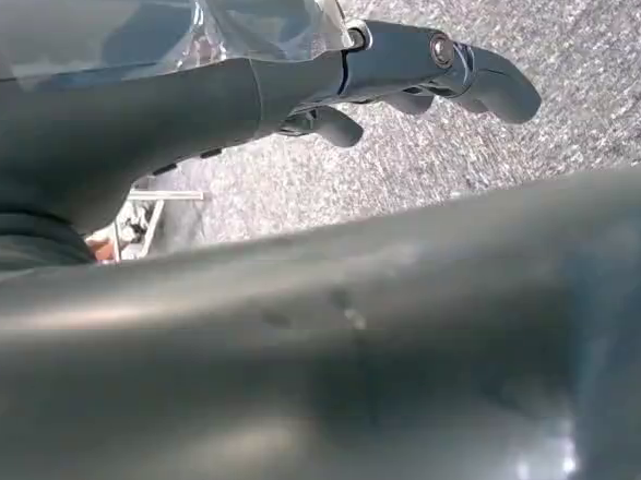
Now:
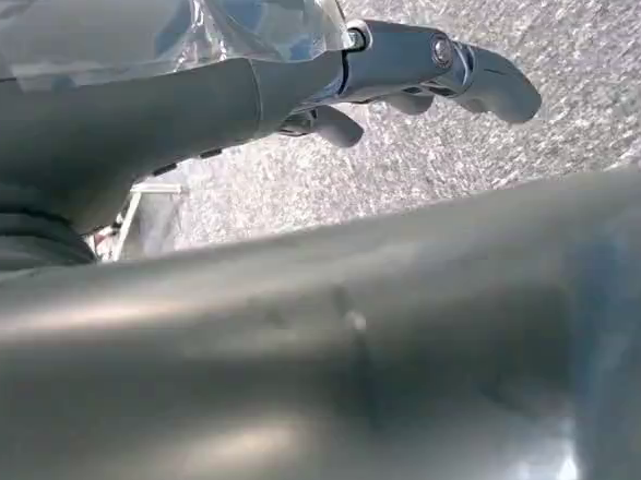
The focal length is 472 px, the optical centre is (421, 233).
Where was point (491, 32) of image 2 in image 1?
[539, 18]
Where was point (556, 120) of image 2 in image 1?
[618, 114]
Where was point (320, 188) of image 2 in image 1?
[349, 193]
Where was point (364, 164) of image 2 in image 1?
[396, 166]
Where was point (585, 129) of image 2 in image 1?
out of view
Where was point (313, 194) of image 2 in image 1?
[342, 199]
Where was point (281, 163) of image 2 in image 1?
[306, 166]
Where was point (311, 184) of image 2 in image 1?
[339, 189]
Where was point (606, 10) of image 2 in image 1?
out of view
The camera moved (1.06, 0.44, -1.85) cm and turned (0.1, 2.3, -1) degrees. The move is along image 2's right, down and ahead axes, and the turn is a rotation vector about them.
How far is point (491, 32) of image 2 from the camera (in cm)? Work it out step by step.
Match in image 1: (539, 18)
Lens distortion: small
Corrected for the turn = (539, 18) rotated by (-0.1, -2.3, 1) degrees = (523, 23)
Shift in x = 523 - 491 = 32 px
Pixels from centre = 523 - 421 = 102 px
Depth = (focal length * move right - pixels from centre * move ahead) / shift = (472 * 1.06 - 102 * (-1.85)) / 32 = (500.32 - (-188.7)) / 32 = 689.02 / 32 = 21.5 cm
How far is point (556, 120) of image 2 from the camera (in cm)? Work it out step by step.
Match in image 1: (618, 114)
Lens distortion: small
Corrected for the turn = (618, 114) rotated by (-0.1, -2.3, 1) degrees = (598, 120)
Shift in x = 598 - 556 = 42 px
Pixels from centre = 598 - 421 = 177 px
Depth = (focal length * move right - pixels from centre * move ahead) / shift = (472 * 1.06 - 177 * (-1.85)) / 42 = (500.32 - (-327.45)) / 42 = 827.77 / 42 = 19.7 cm
